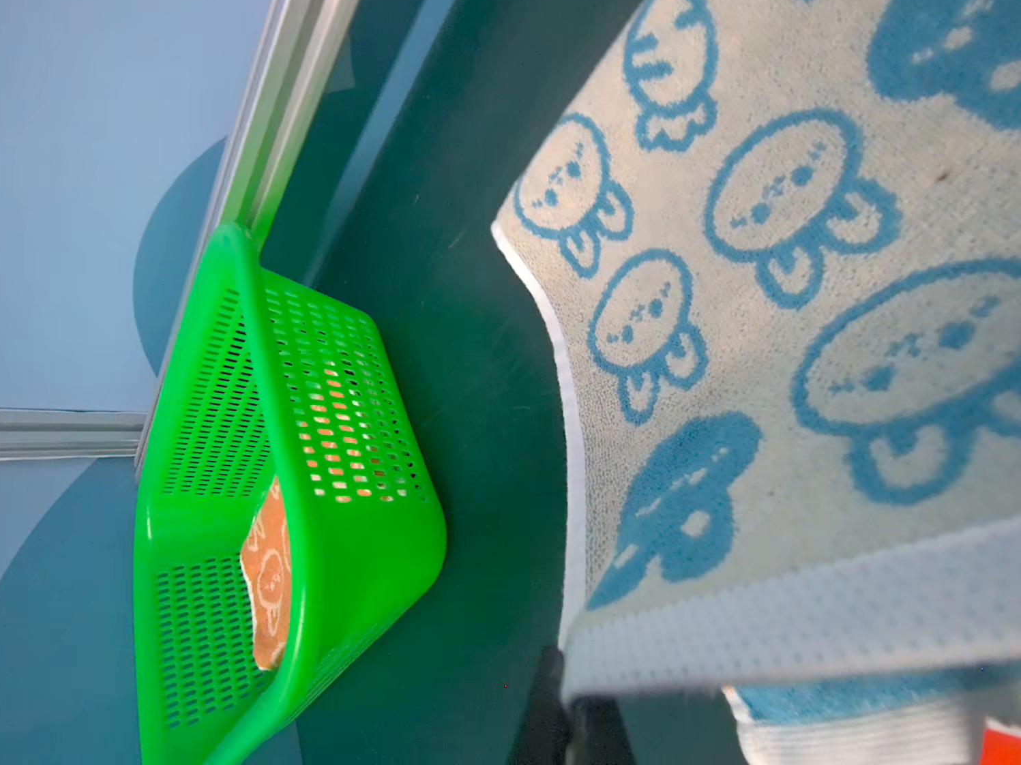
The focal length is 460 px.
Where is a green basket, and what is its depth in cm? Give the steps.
Location: (280, 399)
Opposite edges: (289, 281), (289, 721)
Apparent size = 721 − 281 = 440 px
Physical size ≈ 21.1 cm
Depth = focal length × physical size ÷ apparent size = 460 × 21.1 ÷ 440 = 22.1 cm
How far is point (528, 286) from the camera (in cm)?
22.4
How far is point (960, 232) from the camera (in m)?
0.110
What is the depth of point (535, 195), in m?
0.214
